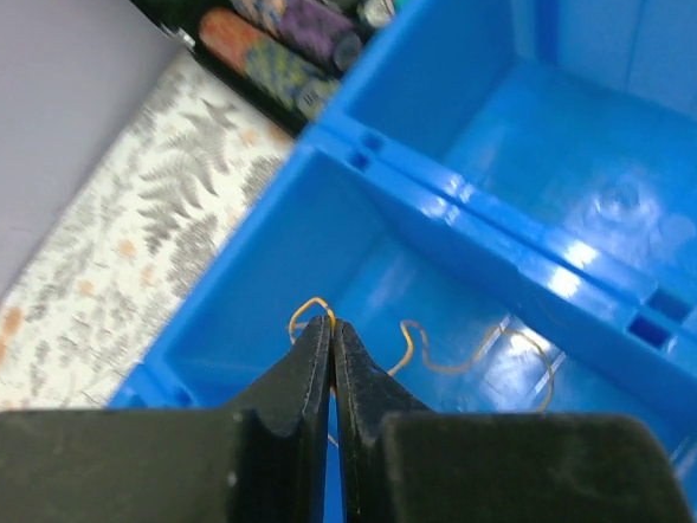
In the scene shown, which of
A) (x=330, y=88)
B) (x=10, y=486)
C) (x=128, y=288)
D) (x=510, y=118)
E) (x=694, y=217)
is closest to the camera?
(x=10, y=486)

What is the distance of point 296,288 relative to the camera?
11.02 inches

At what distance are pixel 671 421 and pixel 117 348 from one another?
39.7cm

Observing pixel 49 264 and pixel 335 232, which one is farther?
pixel 49 264

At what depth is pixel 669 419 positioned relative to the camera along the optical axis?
227 mm

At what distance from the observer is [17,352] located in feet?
1.466

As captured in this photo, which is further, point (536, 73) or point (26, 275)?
point (26, 275)

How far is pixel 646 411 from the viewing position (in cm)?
23.6

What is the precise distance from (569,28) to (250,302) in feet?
0.795

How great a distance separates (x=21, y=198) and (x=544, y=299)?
0.480m

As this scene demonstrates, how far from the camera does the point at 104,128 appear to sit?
0.468m

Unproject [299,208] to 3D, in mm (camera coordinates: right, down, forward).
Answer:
(-25, -27, 244)

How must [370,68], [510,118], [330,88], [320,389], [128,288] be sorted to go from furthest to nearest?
[128,288] > [330,88] > [510,118] > [370,68] > [320,389]

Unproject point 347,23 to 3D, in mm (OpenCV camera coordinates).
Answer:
(-1, -175, 344)

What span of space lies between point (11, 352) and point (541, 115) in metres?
0.520

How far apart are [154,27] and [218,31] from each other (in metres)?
0.104

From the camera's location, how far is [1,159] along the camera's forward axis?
1.358 ft

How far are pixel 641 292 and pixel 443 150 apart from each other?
0.186m

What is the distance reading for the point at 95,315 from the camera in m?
0.418

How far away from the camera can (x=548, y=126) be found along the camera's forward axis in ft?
0.993

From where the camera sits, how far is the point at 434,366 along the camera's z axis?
0.933ft

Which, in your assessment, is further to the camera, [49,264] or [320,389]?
[49,264]

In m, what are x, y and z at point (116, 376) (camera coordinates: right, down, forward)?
(-0.198, 0.099, 0.387)
